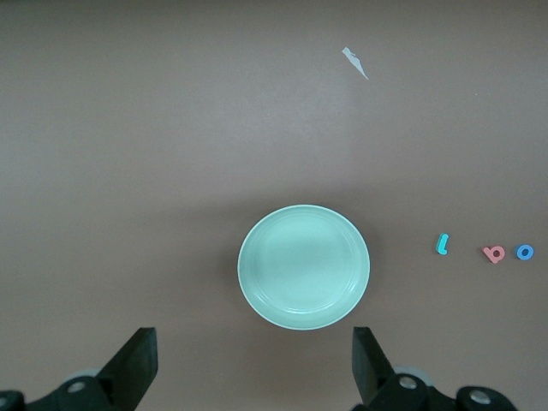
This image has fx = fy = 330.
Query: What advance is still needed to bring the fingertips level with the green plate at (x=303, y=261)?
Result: 34.7 cm more.
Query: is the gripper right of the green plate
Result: no
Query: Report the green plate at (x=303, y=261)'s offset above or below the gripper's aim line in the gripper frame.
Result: You'd move 4.9 cm down.
